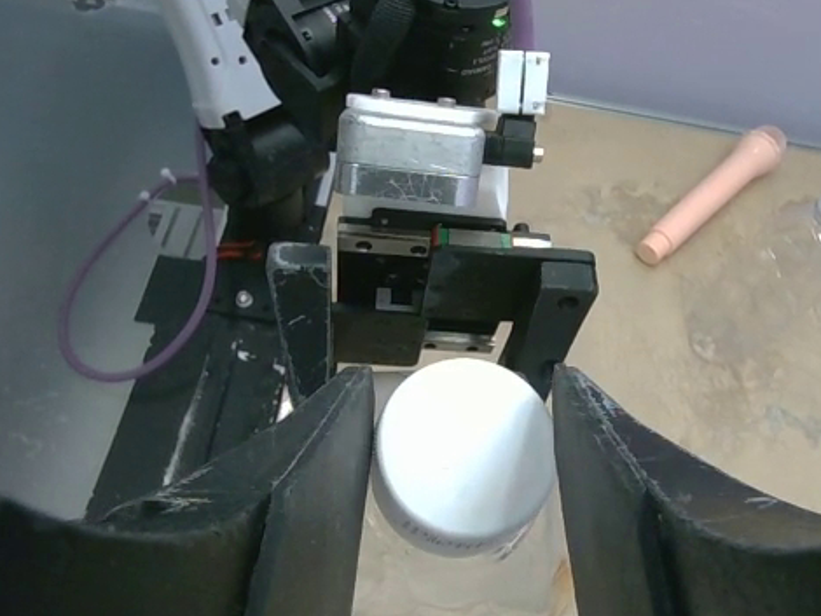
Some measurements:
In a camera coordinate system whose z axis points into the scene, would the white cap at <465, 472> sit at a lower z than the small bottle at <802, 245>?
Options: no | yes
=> yes
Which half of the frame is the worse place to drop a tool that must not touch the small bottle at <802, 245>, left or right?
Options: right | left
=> right
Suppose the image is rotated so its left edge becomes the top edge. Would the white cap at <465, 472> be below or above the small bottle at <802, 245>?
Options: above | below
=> above
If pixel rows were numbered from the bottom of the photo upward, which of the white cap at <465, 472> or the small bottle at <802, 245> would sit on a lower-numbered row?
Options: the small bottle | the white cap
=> the white cap
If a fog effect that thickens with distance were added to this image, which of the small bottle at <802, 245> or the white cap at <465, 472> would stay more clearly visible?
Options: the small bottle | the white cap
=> the white cap
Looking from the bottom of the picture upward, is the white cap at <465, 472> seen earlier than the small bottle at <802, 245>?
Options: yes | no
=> yes
